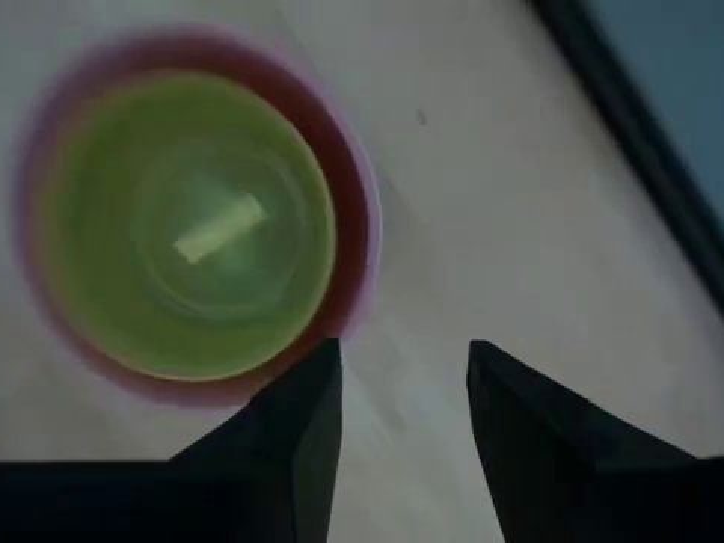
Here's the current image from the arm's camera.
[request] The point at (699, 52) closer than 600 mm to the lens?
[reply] Yes
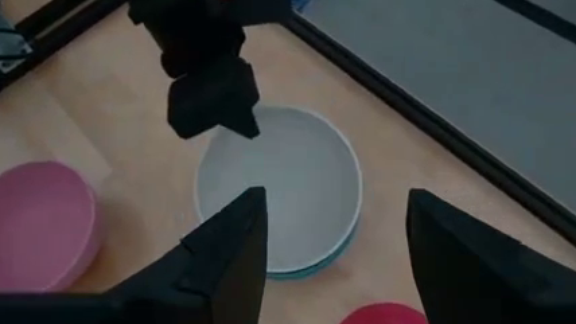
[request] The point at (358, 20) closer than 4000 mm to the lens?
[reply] Yes
